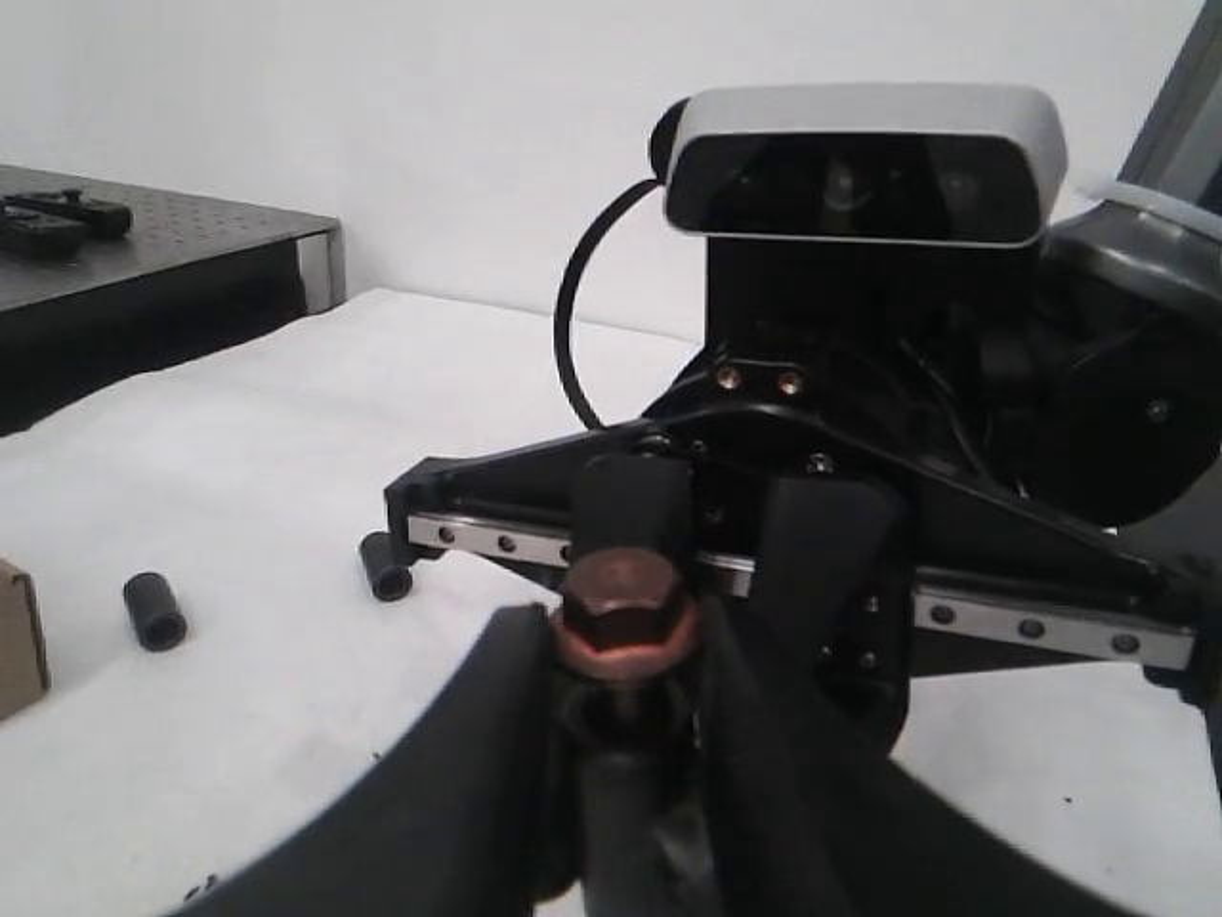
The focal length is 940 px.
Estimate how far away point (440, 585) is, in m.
0.425
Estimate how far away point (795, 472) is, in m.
0.175
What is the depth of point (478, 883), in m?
0.065
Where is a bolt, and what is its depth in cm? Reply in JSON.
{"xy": [621, 593], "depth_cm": 11.1}
